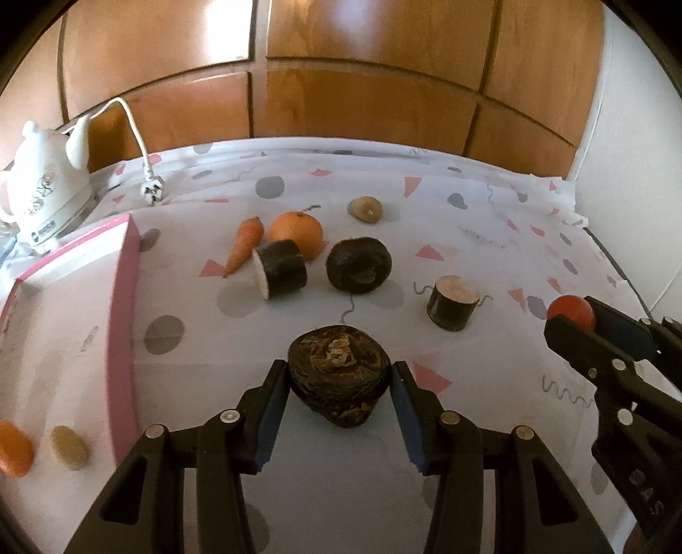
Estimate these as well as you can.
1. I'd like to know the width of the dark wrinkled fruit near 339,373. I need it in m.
0.046 meters or so.
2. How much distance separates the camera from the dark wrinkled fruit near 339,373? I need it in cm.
Roughly 10.2 centimeters from the viewpoint.
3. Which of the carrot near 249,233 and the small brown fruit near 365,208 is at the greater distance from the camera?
It's the small brown fruit.
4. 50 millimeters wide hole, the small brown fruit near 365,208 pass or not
Yes
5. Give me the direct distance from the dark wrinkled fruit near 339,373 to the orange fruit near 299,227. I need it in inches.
About 4.7 inches, straight-line.
